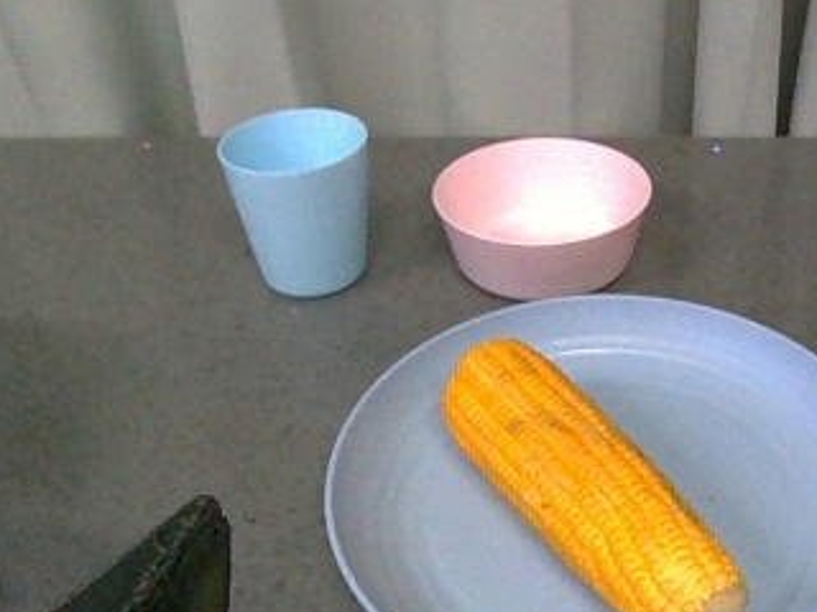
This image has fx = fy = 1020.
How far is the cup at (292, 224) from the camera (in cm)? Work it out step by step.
True size ≈ 10.1 cm
Edge pixels: (292, 110), (292, 294)
Size in pixels = 294 − 110 = 184 px
Depth = focal length × true size ÷ size in pixels = 1020 × 10.1 ÷ 184 = 56.0 cm
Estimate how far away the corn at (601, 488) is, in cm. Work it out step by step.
True size ≈ 4.7 cm
Edge pixels: (548, 539), (641, 452)
Size in pixels = √((641 − 548)² + (539 − 452)²) = 127 px
Depth = focal length × true size ÷ size in pixels = 1020 × 4.7 ÷ 127 = 37.7 cm
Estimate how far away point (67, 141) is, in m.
0.72
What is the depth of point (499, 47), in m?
0.68
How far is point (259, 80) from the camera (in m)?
0.69
